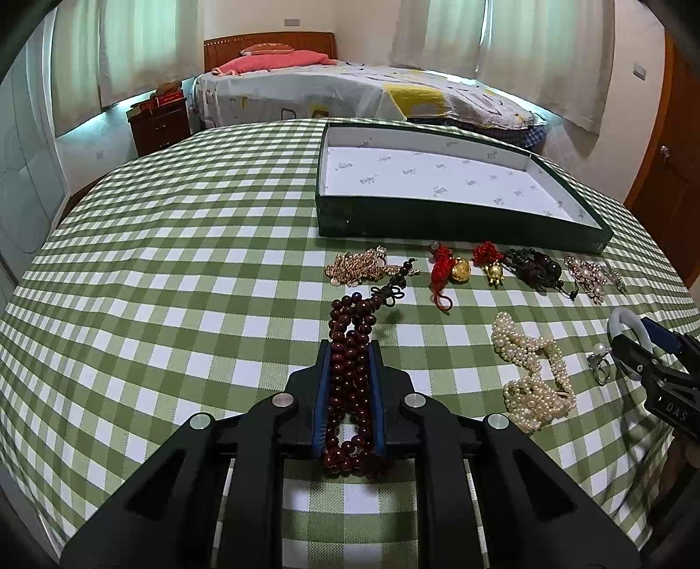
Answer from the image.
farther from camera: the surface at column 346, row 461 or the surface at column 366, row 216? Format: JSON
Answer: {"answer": "surface at column 366, row 216"}
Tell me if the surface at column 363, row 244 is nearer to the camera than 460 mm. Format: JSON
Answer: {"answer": true}
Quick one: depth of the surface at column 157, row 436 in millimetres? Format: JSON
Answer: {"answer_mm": 93}
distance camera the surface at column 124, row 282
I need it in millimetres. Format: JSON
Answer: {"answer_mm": 158}
